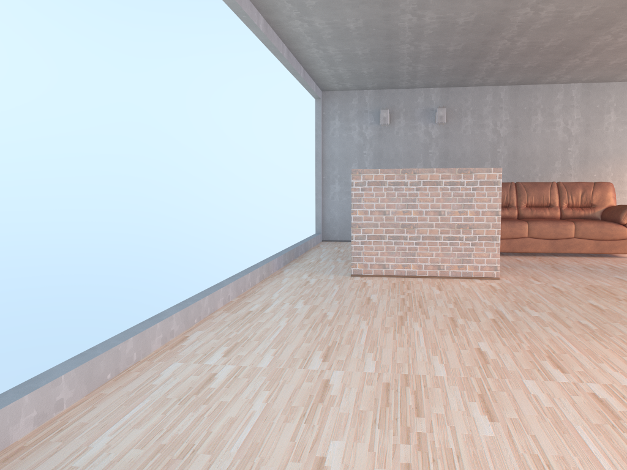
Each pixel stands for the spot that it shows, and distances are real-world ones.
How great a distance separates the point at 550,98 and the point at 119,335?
306 inches

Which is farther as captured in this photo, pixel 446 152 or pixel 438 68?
pixel 446 152

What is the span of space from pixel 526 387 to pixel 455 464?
0.82m

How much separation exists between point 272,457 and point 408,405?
66 cm

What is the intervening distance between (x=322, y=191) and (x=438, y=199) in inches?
158

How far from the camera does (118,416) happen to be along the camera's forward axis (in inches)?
80.8

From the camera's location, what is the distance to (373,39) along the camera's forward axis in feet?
19.2

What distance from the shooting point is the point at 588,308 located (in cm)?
391

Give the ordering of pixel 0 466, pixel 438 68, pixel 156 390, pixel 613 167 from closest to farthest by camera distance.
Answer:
pixel 0 466
pixel 156 390
pixel 438 68
pixel 613 167

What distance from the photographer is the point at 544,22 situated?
17.3ft

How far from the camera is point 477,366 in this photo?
2.62 m

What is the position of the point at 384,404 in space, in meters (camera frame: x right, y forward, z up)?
(0.28, 2.16, -0.67)

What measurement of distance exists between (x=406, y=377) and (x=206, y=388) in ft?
2.94

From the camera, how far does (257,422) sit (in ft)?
6.55

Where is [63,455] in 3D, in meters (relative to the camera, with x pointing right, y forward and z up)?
(-0.80, 1.75, -0.71)

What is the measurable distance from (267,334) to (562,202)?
225 inches

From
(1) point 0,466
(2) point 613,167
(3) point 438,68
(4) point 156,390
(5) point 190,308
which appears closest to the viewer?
(1) point 0,466

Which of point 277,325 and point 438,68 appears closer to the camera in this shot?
point 277,325

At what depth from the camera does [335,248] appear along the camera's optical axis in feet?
26.1

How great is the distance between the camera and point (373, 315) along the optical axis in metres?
3.70

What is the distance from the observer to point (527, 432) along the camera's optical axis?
6.24ft

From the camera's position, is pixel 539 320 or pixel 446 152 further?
pixel 446 152

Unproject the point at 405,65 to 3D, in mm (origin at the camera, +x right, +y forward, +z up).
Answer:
(1188, 7048, 2205)
